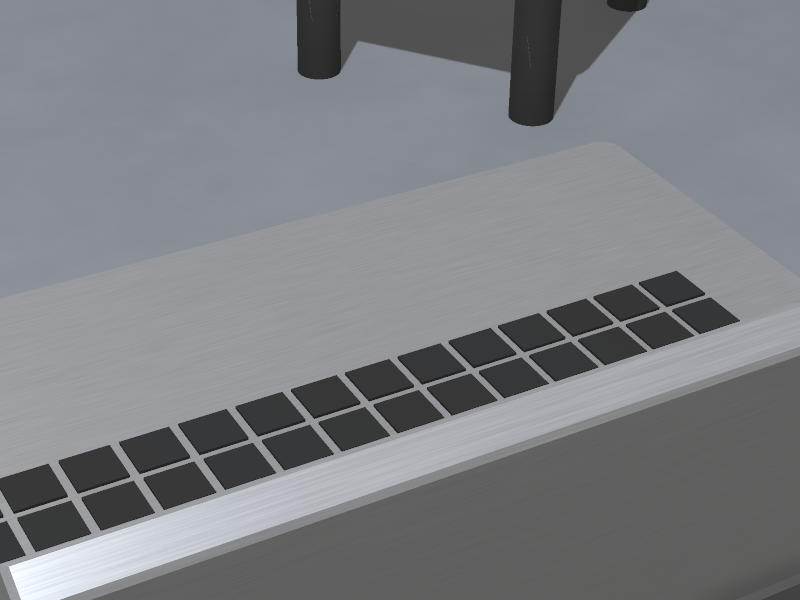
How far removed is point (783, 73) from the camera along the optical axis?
769 mm

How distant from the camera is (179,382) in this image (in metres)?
0.548

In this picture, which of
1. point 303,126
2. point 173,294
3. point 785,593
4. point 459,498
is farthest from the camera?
point 303,126

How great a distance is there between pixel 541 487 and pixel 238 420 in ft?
0.910

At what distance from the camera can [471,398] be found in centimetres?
54.1

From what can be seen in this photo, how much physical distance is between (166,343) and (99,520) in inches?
3.52

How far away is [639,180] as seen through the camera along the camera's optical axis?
26.03 inches

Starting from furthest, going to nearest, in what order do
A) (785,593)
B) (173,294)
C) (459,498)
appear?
1. (173,294)
2. (785,593)
3. (459,498)

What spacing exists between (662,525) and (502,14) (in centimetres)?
51.4

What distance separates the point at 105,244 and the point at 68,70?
14.8cm

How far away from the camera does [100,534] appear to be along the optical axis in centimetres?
21.7

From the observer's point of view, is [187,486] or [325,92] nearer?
[187,486]

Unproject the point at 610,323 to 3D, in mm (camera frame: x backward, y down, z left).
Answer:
(-578, 8, -70)

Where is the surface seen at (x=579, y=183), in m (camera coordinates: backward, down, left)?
(-0.658, -0.044, -0.068)

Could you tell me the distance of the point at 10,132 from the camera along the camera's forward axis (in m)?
0.710

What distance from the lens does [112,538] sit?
0.712 ft

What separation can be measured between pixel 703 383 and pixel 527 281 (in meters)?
0.348

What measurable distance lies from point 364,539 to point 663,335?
340 millimetres

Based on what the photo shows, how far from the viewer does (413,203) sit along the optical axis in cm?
64.4

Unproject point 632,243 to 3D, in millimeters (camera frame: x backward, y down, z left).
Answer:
(-623, -20, -83)

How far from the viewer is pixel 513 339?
0.569 metres

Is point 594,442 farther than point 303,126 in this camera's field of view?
No
